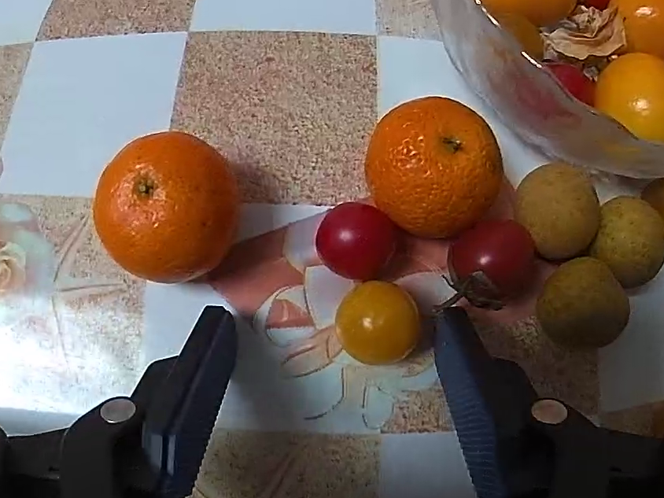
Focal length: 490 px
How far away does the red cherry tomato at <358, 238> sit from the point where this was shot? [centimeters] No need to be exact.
around 12 cm
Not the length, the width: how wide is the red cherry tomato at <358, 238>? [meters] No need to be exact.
around 0.02 m
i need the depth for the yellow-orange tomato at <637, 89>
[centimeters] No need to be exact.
around 12 cm
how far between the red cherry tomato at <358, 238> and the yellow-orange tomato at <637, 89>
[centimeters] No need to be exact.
around 9 cm
